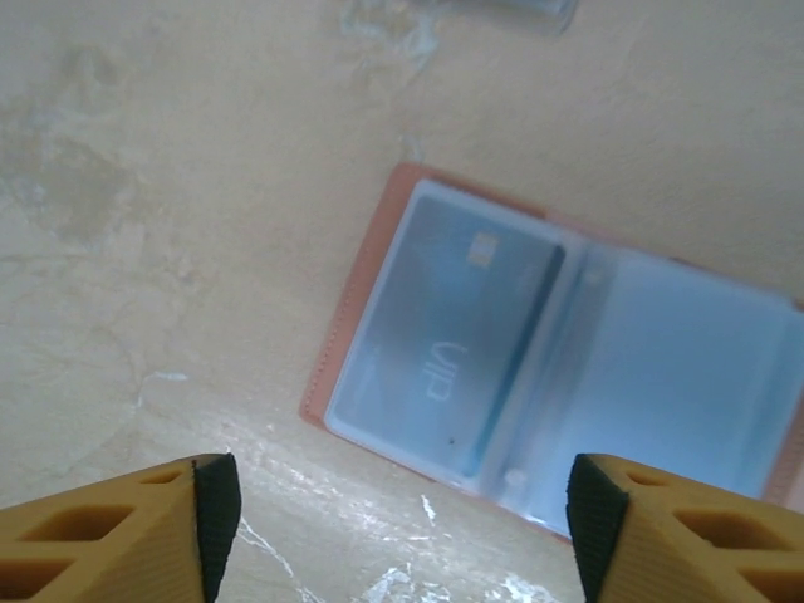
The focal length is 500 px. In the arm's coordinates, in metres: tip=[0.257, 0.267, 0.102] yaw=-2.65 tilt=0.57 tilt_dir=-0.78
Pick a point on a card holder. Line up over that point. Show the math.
Card holder: pixel (506, 342)
Where the gripper would land: (446, 413)
Gap right in the image ≈ 0.021 m
Gap up in the image ≈ 0.025 m
Image right, in the arm's axes = (cos(yaw), sin(yaw)) = (cos(-2.65), sin(-2.65)) = (-0.882, -0.472)
Image up, in the arm's axes = (-sin(yaw), cos(yaw)) = (0.472, -0.882)
Move = gap right * image right + gap up * image up = 0.021 * (-0.882, -0.472) + 0.025 * (0.472, -0.882) = (-0.007, -0.032) m
Goal = tip + move = (0.257, 0.267) + (-0.007, -0.032) = (0.250, 0.235) m
Distance to move = sqrt((-0.007)^2 + (-0.032)^2) = 0.033 m
Already lined up (within 0.02 m)? 0.033 >= 0.02, so no
